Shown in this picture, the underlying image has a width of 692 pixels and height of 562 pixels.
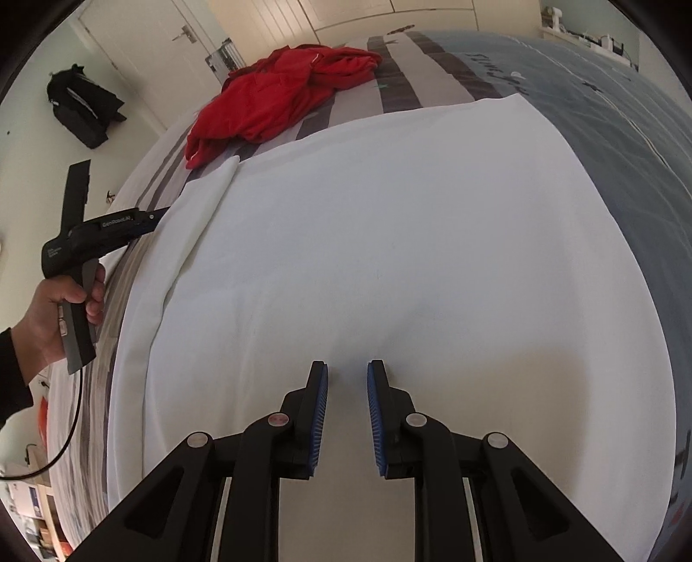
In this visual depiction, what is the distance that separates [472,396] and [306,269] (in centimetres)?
11.5

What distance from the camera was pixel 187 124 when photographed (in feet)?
1.793

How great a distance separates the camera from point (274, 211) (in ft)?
0.644

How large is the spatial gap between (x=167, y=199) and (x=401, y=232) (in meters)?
0.367

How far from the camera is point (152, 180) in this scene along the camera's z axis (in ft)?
1.381

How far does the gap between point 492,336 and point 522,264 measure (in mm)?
45

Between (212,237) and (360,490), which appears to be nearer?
(360,490)

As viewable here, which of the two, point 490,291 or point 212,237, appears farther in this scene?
point 212,237

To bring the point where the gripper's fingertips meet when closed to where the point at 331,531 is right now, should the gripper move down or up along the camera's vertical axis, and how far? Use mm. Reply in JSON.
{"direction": "down", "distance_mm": 73}

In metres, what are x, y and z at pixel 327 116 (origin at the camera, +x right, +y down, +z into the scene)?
(-0.023, -0.216, 0.259)

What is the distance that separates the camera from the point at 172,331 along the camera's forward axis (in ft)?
0.588

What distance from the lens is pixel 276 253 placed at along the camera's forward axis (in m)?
0.174

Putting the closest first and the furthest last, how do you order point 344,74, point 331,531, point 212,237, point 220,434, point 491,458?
point 491,458 → point 331,531 → point 220,434 → point 212,237 → point 344,74

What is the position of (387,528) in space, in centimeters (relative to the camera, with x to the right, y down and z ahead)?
(1.8, 10.2, 8.6)

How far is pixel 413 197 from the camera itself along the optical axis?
0.157 m

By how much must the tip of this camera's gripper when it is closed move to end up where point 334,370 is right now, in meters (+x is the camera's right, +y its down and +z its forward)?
(-0.007, -0.003, -0.001)

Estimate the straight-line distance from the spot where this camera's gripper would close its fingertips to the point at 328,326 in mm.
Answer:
28

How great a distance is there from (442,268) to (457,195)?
55 mm

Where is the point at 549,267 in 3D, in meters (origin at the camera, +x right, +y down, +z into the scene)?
(0.109, -0.018, 0.113)

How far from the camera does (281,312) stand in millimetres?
152

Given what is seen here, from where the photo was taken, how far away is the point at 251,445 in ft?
0.220

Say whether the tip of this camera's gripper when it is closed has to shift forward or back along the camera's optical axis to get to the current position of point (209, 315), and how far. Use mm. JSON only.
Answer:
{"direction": "forward", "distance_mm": 43}

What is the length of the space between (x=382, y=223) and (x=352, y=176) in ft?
0.188

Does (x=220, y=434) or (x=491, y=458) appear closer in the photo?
(x=491, y=458)

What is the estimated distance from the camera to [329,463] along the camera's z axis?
0.108 meters

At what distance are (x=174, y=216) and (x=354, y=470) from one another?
0.993 feet

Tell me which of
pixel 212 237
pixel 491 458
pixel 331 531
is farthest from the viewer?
pixel 212 237
